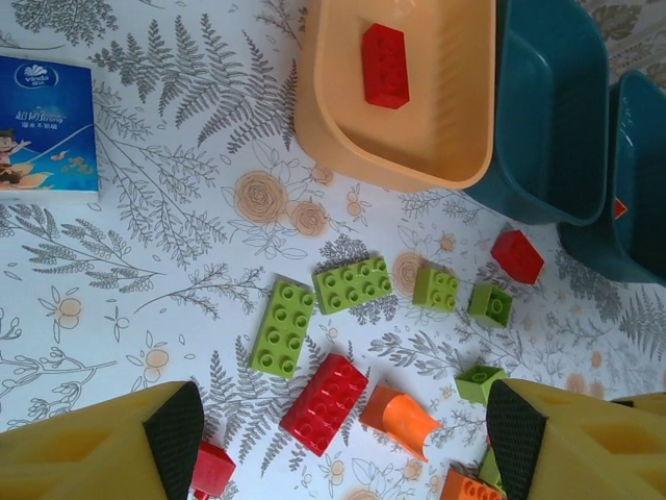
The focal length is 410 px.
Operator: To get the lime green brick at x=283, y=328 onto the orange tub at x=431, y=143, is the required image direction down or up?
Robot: up
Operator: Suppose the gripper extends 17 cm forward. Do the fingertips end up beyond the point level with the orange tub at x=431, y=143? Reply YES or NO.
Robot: NO
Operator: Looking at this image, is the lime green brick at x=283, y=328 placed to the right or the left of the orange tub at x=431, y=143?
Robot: left
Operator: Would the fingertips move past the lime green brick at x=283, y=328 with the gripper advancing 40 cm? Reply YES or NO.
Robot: YES
